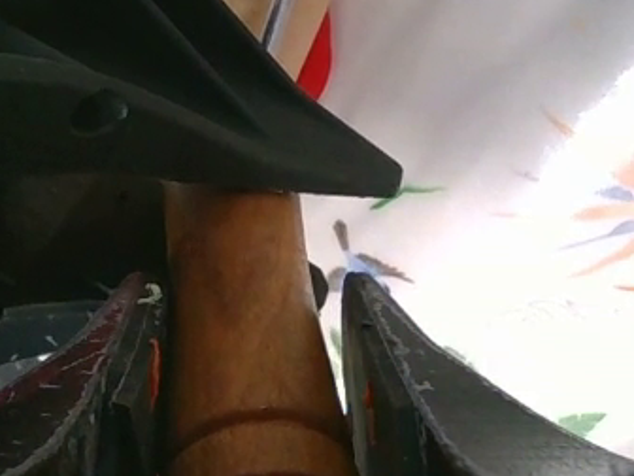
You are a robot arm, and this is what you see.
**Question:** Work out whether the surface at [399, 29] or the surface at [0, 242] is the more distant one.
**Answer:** The surface at [399, 29].

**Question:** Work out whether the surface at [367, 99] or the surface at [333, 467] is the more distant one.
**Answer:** The surface at [367, 99].

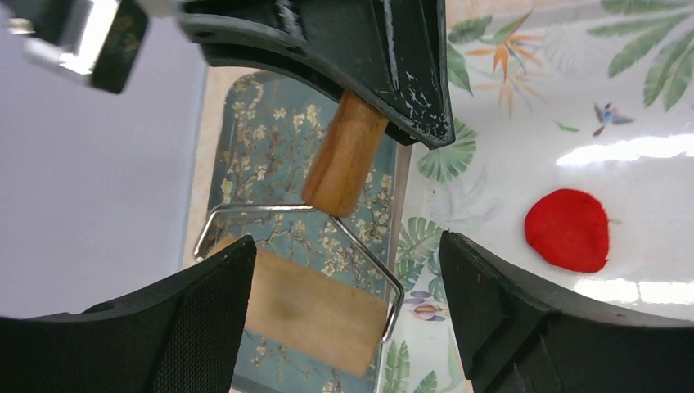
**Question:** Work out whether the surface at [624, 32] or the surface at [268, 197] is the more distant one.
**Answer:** The surface at [268, 197].

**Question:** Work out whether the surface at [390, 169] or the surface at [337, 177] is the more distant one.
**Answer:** The surface at [390, 169].

